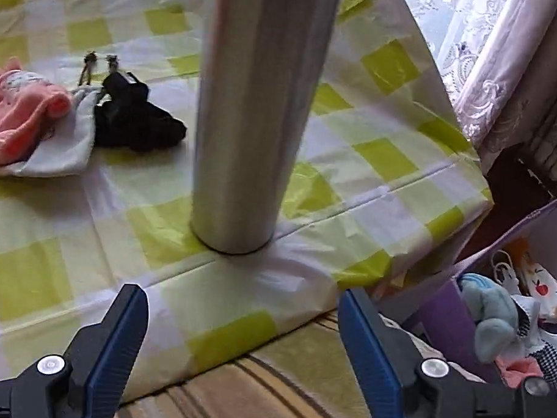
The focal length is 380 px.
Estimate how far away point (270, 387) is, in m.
0.181
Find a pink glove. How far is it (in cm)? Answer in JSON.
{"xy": [7, 121], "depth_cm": 28.8}
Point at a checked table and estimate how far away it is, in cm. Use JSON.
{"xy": [2, 258], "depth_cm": 23.2}
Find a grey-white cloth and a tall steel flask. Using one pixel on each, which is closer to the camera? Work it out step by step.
Grey-white cloth: pixel (63, 143), depth ≈ 28.4 cm
Tall steel flask: pixel (269, 65), depth ≈ 15.9 cm
Compare the depths: 15.9 < 28.4
Closer to the camera: tall steel flask
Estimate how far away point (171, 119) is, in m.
0.321
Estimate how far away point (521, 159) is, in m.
1.540
